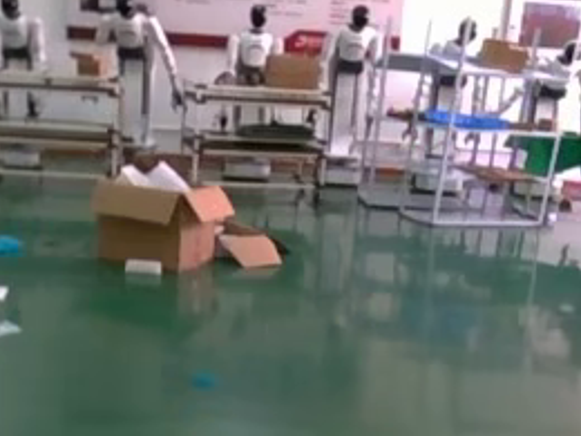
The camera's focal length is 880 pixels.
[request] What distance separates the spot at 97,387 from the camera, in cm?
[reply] 296.5 centimetres
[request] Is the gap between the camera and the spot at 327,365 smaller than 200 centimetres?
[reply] no
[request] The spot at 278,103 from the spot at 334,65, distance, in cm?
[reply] 49.3 centimetres
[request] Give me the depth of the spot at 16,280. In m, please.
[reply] 4.161 metres
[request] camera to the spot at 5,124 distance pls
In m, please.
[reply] 6.422 metres
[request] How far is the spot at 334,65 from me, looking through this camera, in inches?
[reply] 263.9 inches
